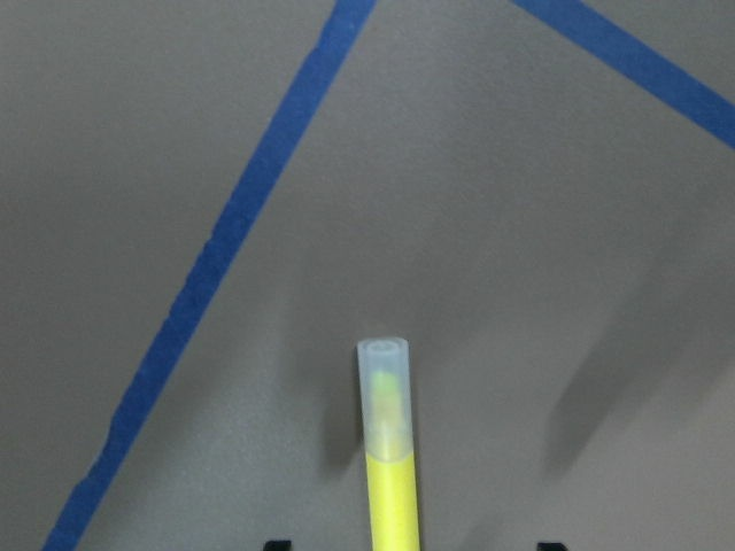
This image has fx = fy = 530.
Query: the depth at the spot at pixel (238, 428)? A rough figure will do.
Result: 18 cm
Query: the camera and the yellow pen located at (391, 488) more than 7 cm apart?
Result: yes
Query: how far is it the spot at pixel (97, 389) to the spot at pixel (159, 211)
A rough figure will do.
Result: 6 cm
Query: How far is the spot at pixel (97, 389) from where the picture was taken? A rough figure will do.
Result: 18 cm
